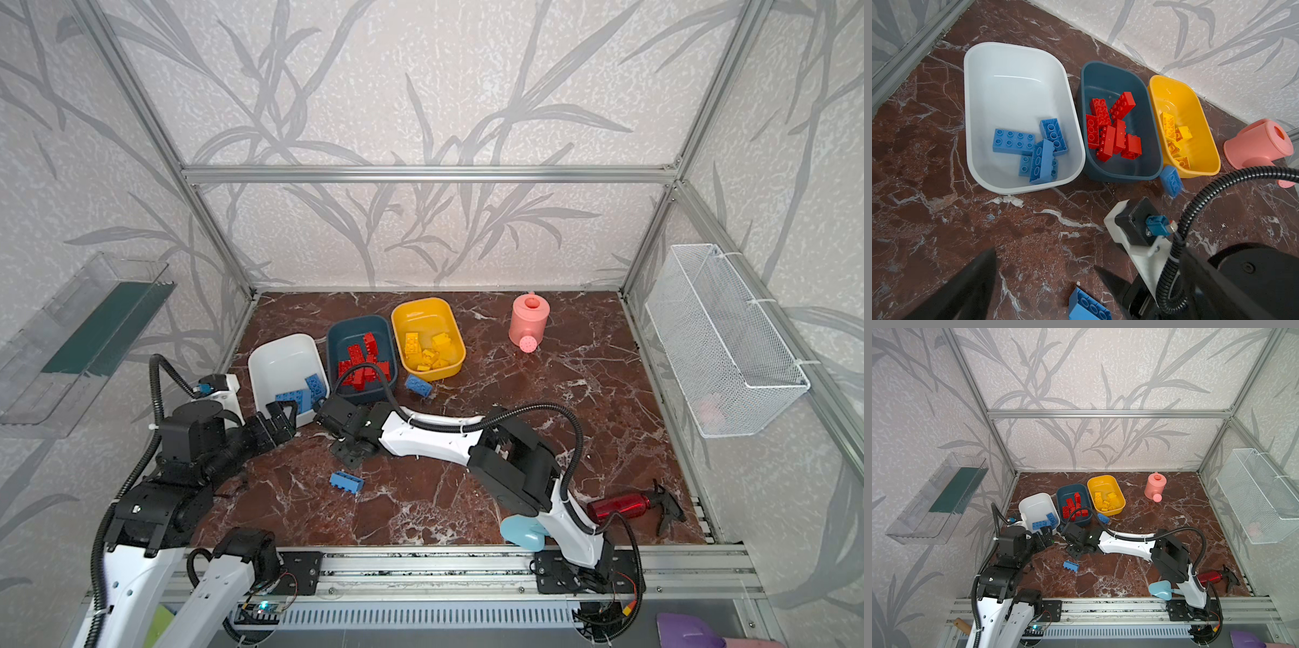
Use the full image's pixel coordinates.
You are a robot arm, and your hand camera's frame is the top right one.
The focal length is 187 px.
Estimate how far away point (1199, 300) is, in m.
0.080
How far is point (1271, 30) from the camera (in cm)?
49.7
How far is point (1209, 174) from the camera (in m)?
0.395
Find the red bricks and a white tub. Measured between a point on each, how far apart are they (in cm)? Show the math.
Red bricks: pixel (1111, 134), depth ≈ 38.1 cm
White tub: pixel (1009, 81), depth ≈ 36.9 cm
Difference in the image plane ≈ 22.2 cm
Depth difference = 38.1 - 36.9 = 1.2 cm
Total distance = √(difference in the image plane² + depth difference²) = √(22.2² + 1.2²) = 22.2 cm
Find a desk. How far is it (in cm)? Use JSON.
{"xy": [908, 188], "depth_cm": 25.2}
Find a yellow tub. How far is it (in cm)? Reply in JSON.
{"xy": [1176, 93], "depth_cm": 51.8}
